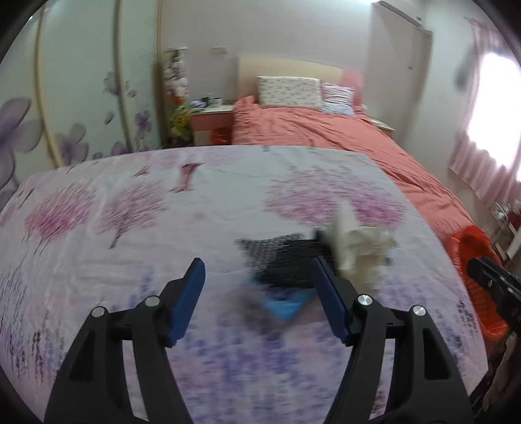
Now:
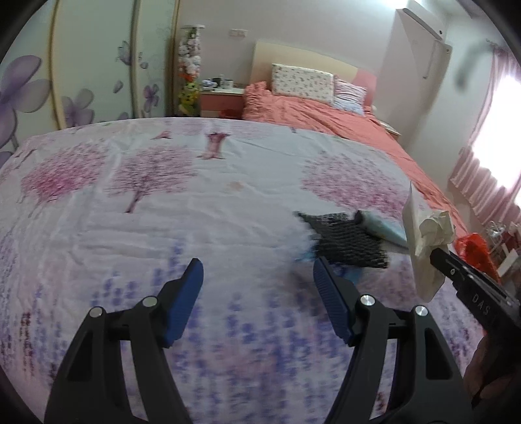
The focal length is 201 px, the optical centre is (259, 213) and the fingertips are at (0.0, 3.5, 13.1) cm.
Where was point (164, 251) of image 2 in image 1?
[138, 279]
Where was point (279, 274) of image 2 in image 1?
[230, 297]
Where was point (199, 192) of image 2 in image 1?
[167, 226]
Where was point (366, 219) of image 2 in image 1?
[326, 234]
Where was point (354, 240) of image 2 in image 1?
[301, 262]
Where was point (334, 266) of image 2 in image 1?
[280, 289]
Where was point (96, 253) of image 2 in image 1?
[88, 283]
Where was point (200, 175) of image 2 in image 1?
[169, 209]
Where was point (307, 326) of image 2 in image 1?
[255, 344]
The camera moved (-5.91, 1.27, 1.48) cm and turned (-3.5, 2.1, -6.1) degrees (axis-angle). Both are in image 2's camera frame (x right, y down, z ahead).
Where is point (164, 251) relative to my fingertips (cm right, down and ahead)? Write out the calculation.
Same point in image 1: (138, 279)
Lens distortion: too large to triangulate
Depth by eye ≈ 16.4 cm
Right of the camera ≈ -8.5 cm
Down from the camera ≈ 3.4 cm
From the fingertips = (right, down, depth) − fingertips = (-8.5, 3.4, 16.4) − (0.0, 3.5, 13.1) = (-8.5, -0.1, 3.3) cm
Between the fingers? no
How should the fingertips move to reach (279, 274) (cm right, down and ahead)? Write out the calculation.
Same point in image 1: (230, 297)
Lens distortion: small
Without the rotation = (230, 297) rotated by (3.5, -2.1, 6.1) degrees = (215, 280)
Disparity in x = 215 − 279 = -64 px
Pixels from centre = 215 − 259 = -44 px
Depth = (focal length × move right − pixels from centre × move ahead) / disparity = (201 × (-5.91) − (-44) × 1.48) / (-64) = (-1187.91 − (-65.12)) / (-64) = -1122.79 / (-64) = 17.5 cm
Right of the camera ≈ 1.8 cm
Down from the camera ≈ 5.5 cm
From the fingertips = (right, down, depth) − fingertips = (1.8, 5.5, 17.5) − (0.0, 3.5, 13.1) = (1.8, 2.0, 4.4) cm
Between the fingers? no
